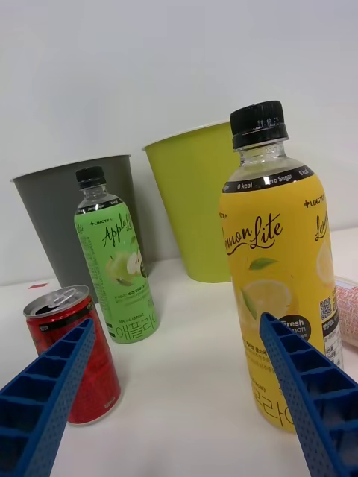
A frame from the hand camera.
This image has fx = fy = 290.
### Work out how long the green bottle located at (106, 232) is. (Unit: inches) Answer in a sentence.
I make the green bottle located at (106, 232) about 8.0 inches.

### Ignore everything else; how wide is the green bottle located at (106, 232) in inches? Tell me briefly.
roughly 2.4 inches

### Depth estimate for the yellow bottle located at (275, 226), please. (Unit: inches) Tell me briefly.
Around 6.1 inches.

